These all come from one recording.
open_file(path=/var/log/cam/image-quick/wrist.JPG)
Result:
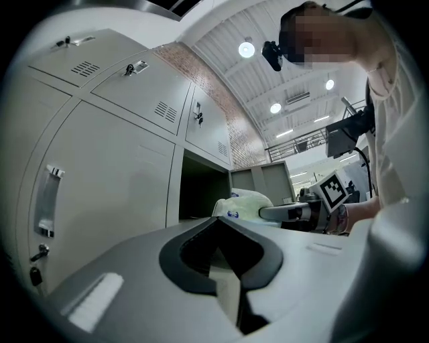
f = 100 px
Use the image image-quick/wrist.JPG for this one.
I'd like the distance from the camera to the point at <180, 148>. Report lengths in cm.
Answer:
27.6cm
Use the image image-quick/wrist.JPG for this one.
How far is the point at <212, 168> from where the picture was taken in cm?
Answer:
41.0cm
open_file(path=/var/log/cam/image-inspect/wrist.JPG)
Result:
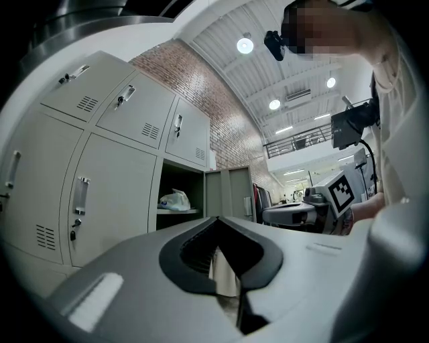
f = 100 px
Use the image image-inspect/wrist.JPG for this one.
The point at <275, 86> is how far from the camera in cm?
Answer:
301.8cm
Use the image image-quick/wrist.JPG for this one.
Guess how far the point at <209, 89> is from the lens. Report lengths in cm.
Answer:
169.7cm
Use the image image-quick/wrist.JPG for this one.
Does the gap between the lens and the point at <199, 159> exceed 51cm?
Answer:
no
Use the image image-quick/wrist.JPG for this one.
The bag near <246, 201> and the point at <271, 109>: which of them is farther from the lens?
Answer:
the point at <271, 109>
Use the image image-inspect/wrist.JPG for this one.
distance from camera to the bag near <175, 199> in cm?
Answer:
44.6cm
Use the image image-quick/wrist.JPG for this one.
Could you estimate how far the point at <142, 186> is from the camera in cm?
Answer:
17.2cm
